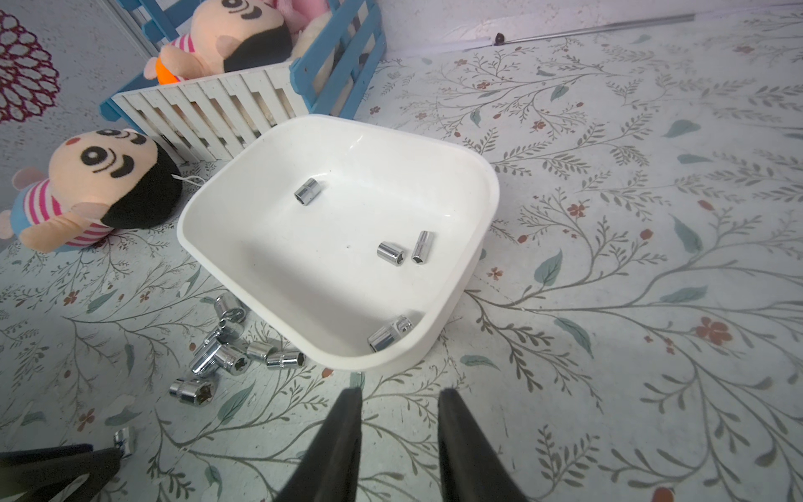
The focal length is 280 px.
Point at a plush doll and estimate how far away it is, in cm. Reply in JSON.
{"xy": [110, 187], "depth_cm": 29.7}
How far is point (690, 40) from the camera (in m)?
0.32
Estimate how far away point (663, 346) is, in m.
0.17
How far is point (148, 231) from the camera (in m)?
0.36
